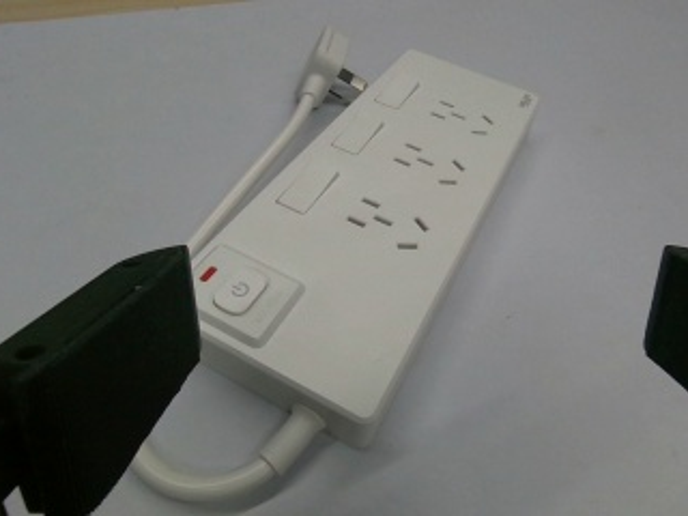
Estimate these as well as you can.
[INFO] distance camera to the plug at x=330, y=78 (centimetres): 25.5
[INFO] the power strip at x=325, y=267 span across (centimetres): 8.3
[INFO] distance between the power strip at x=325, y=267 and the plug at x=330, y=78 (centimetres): 13.0
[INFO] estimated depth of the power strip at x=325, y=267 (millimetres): 175
